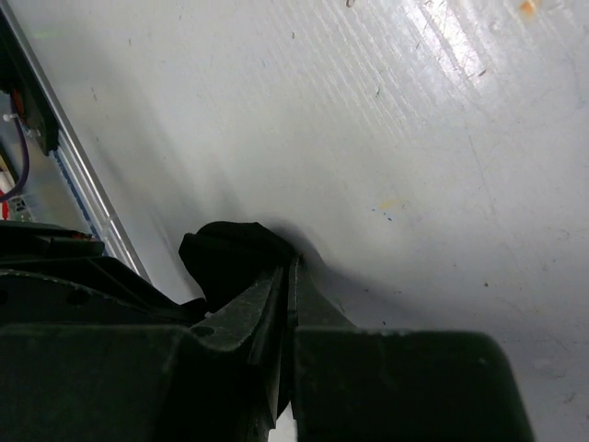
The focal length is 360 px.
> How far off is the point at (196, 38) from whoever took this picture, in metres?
About 0.146 m.
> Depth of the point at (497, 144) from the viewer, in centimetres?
About 8.1 cm.
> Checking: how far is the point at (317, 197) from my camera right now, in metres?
About 0.129 m.
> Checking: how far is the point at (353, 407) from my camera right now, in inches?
About 1.2 in.
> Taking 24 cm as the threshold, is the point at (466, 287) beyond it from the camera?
No.
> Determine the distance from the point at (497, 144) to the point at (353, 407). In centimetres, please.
About 7.3 cm.
